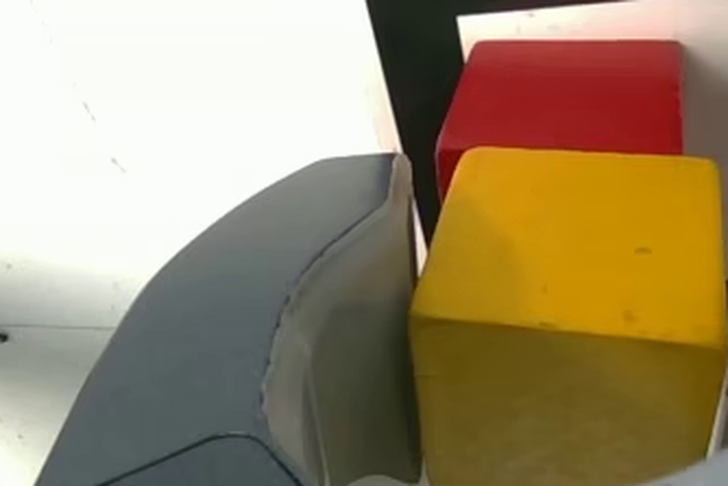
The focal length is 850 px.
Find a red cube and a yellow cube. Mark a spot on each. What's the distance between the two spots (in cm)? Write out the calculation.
Red cube: at (585, 96), depth ≈ 14.9 cm
Yellow cube: at (569, 304), depth ≈ 10.5 cm
Gap across the image ≈ 3.5 cm
Depth gap = 14.9 − 10.5 = 4.4 cm
Straight-line distance = √(gap across the image² + depth gap²) = √(3.5² + 4.4²) = 5.6 cm
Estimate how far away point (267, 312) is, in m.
0.088
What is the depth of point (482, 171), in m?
0.124
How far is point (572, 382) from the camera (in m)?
0.107
